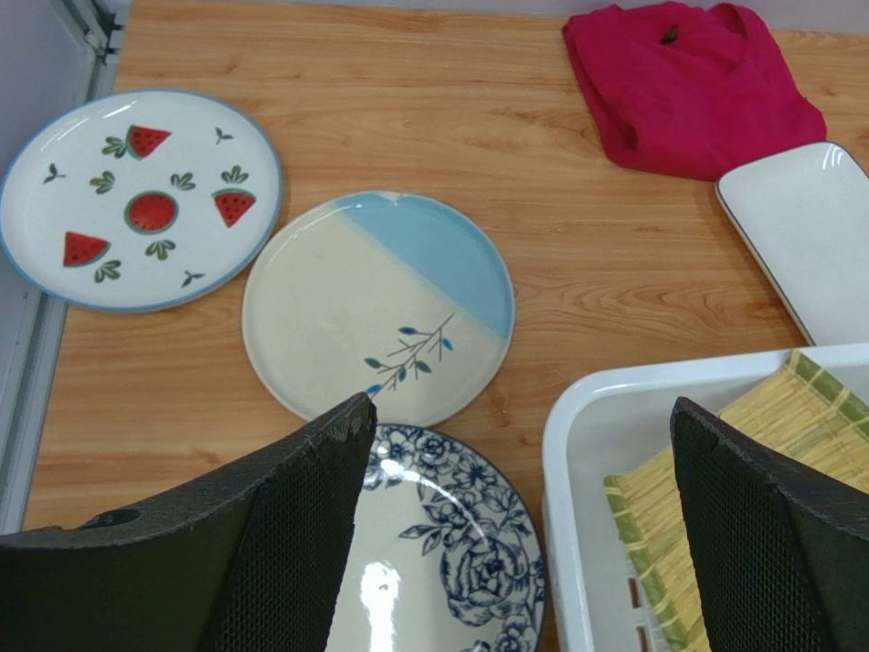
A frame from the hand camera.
find the forward offset of the blue floral plate @ (446,562) from the fingertips along the approach axis
(A) 58 mm
(B) 98 mm
A
To center the gripper on the blue floral plate @ (446,562), go left or right?
(A) left
(B) right
A
gripper pushed 100 mm where it points... still short of the cream-and-blue plate @ (356,316)?
(A) Yes
(B) No
A
Sideways distance, fingertips to the cream-and-blue plate @ (356,316)?
(A) right: 132 mm
(B) left: 132 mm
B
